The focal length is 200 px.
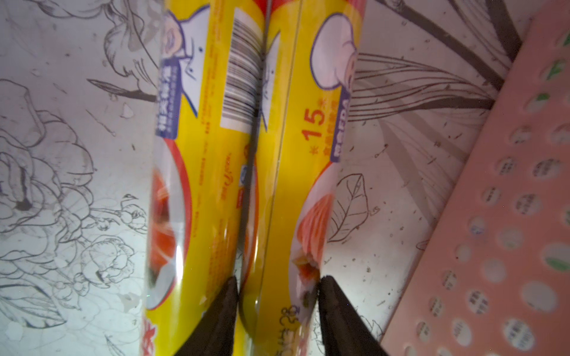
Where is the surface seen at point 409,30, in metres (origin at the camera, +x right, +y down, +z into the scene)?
(0.071, -0.074, 0.109)

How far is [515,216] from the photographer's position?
3.43 inches

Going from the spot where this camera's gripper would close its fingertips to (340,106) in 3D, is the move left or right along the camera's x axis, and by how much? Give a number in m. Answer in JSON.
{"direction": "right", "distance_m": 0.022}

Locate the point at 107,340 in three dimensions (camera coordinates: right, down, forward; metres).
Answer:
(-0.105, 0.094, 0.122)

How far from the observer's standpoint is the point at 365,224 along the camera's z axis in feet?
0.398

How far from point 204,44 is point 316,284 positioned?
0.096 meters

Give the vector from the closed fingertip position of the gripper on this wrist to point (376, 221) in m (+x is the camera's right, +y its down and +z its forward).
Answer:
(0.058, -0.024, 0.026)

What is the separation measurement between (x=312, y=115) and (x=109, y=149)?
11.1 centimetres

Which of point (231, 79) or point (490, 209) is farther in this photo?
point (490, 209)

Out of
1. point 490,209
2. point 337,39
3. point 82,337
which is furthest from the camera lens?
point 82,337

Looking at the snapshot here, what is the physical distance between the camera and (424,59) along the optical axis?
11.1cm

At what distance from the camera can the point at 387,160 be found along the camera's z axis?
11.7 cm

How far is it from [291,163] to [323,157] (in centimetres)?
1.2

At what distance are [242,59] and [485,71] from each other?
0.138 meters

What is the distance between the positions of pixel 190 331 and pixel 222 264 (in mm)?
27

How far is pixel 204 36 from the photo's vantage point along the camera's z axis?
69 millimetres

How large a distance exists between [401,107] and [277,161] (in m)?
0.087

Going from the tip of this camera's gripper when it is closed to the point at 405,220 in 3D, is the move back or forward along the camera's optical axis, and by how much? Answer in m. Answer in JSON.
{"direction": "forward", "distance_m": 0.027}

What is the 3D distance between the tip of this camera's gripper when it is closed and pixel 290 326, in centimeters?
1.6

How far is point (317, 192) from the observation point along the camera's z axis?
0.076 metres

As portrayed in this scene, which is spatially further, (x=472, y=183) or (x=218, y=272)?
(x=472, y=183)

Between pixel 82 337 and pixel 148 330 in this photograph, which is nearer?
pixel 148 330

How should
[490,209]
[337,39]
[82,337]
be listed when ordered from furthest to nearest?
[82,337], [490,209], [337,39]

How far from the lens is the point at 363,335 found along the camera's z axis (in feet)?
0.204

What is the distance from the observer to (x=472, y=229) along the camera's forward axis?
0.101 m

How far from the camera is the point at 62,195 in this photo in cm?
11.0

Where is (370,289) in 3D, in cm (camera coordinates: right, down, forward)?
(5.8, 6.8, 12.7)
